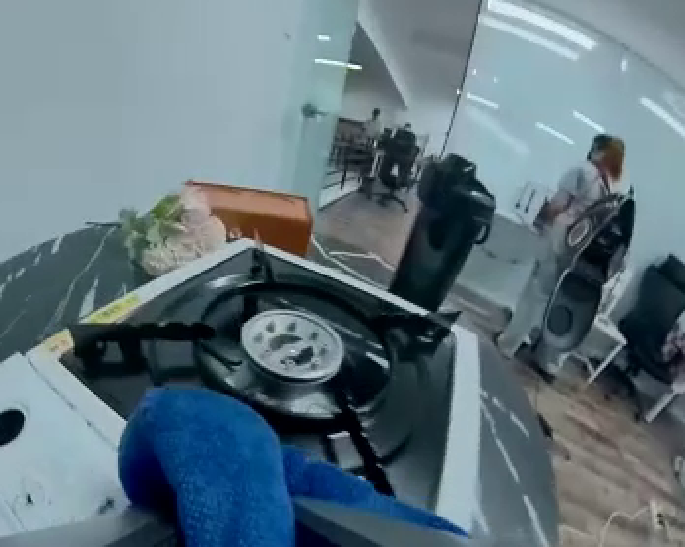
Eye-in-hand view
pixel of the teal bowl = Teal bowl not visible
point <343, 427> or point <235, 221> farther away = Point <235, 221>
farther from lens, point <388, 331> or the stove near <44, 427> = Point <388, 331>
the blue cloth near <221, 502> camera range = 5.8 cm
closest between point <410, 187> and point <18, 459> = Point <18, 459>
